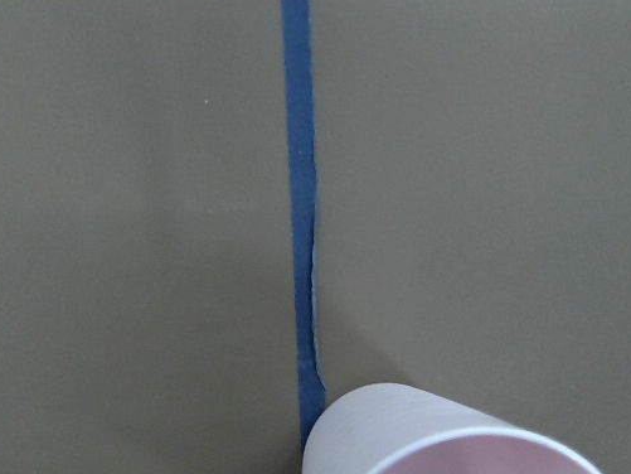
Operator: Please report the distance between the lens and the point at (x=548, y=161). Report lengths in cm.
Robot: 21.9 centimetres
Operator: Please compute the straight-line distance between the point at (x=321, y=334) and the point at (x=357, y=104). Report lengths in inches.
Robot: 3.2 inches
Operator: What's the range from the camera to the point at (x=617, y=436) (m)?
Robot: 0.220 metres
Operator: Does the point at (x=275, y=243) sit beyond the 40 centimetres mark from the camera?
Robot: no
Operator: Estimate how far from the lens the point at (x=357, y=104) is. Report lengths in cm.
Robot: 21.0 centimetres
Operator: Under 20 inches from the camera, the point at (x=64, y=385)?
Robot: yes
